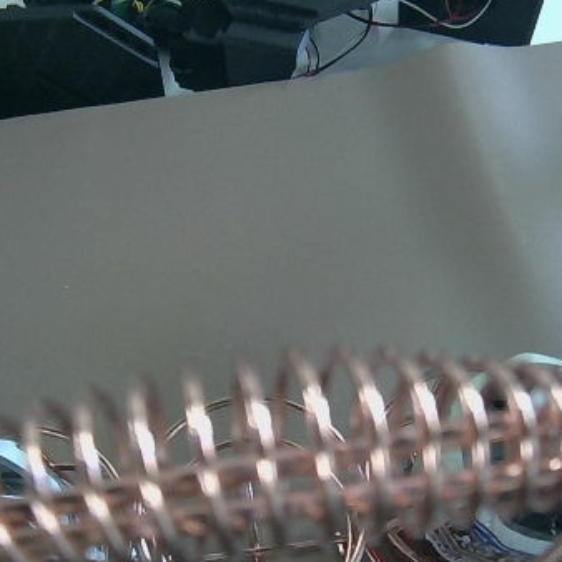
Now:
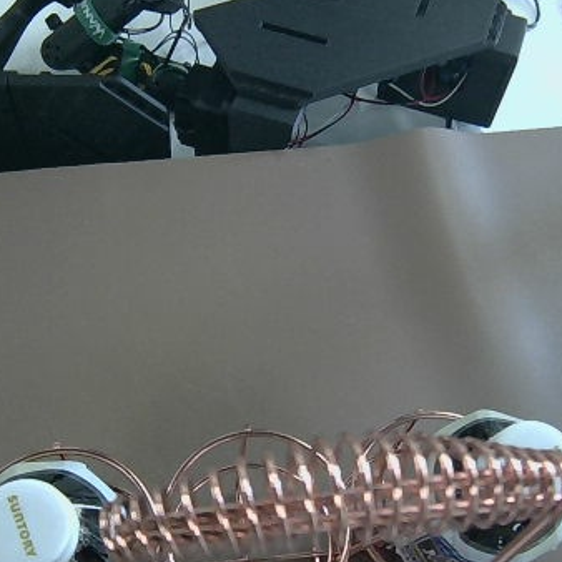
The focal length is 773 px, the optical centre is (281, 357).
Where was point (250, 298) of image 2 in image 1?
[254, 249]
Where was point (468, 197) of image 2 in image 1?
[504, 120]
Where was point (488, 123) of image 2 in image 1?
[525, 43]
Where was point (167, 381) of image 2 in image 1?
[162, 347]
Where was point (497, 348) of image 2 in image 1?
[546, 292]
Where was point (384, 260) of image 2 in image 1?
[409, 197]
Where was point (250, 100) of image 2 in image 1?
[247, 26]
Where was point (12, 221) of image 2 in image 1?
out of view
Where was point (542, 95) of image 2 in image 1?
out of view
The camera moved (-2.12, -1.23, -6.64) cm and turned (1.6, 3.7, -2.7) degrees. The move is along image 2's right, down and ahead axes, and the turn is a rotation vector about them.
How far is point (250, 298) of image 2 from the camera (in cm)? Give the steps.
In image 1: (254, 249)
Lens distortion: small
With the camera's turn undone = (254, 249) rotated by (-1.6, -3.7, 2.7) degrees = (209, 268)
Shift in x = 209 − 250 = -41 px
Pixels from centre = 209 − 281 = -72 px
Depth = (focal length × move right − pixels from centre × move ahead) / shift = (773 × (-2.12) − (-72) × (-6.64)) / (-41) = (-1638.76 − 478.08) / (-41) = -2116.84 / (-41) = 51.6 cm
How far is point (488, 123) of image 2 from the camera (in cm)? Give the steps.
In image 1: (525, 43)
Lens distortion: small
With the camera's turn undone = (525, 43) rotated by (-1.6, -3.7, 2.7) degrees = (482, 84)
Shift in y = 84 − 123 = -39 px
Pixels from centre = 84 − 357 = -273 px
Depth = (focal length × move down − pixels from centre × move ahead) / shift = (773 × (-1.23) − (-273) × (-6.64)) / (-39) = (-950.79 − 1812.72) / (-39) = -2763.51 / (-39) = 70.9 cm
